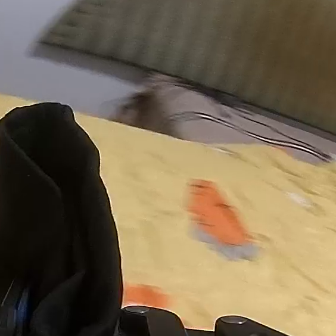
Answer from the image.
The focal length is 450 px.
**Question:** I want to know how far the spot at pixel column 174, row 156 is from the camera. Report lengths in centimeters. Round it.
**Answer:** 78

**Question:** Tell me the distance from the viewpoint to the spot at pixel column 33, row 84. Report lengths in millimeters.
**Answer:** 1376

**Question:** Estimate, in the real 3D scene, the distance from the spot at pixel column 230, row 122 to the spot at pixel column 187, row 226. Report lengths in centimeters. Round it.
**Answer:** 69

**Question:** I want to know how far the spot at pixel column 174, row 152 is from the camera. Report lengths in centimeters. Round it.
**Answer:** 78

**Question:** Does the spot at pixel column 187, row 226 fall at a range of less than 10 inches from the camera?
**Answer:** no

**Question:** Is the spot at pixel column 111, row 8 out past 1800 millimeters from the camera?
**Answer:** no

